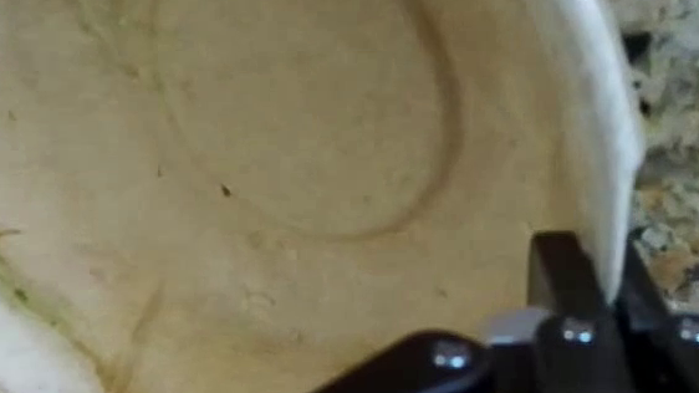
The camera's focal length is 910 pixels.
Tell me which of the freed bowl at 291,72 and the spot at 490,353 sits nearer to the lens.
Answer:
The spot at 490,353.
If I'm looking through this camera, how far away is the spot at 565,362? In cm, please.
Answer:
11.8 centimeters.
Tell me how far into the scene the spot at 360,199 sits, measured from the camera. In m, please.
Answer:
0.239 meters.
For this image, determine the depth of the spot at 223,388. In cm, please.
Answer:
24.1 centimeters.
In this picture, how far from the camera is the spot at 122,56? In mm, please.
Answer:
245 millimeters.
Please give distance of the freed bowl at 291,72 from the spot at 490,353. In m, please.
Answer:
0.125 meters.
